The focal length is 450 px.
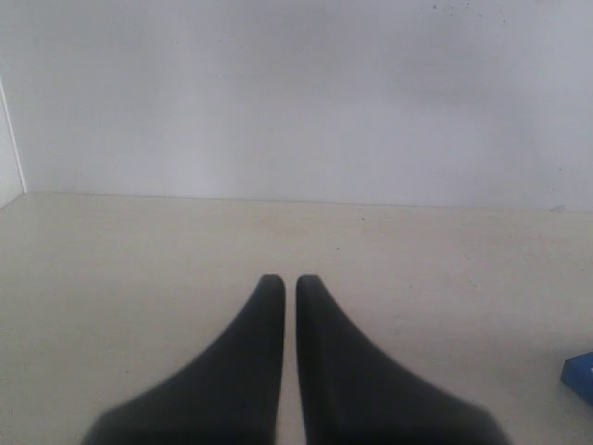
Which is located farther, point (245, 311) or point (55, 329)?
point (55, 329)

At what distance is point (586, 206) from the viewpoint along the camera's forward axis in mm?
662

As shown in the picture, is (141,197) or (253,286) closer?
(253,286)

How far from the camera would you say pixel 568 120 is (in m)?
0.61

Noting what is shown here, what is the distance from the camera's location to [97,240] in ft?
1.83

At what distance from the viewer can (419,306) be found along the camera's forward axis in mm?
457

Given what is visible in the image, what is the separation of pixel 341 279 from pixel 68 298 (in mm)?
277

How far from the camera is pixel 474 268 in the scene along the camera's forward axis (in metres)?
0.53

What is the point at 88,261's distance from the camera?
51.4 centimetres

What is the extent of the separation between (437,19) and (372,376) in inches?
22.57

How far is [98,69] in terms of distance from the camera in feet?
1.97

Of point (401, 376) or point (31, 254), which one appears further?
point (31, 254)

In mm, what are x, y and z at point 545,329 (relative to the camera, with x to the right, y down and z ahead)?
(235, 120, 433)

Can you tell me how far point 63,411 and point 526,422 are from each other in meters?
0.34

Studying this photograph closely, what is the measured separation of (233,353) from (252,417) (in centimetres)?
2.2

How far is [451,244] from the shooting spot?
57.6cm

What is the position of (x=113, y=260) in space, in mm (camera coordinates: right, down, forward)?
(-205, 66, 519)
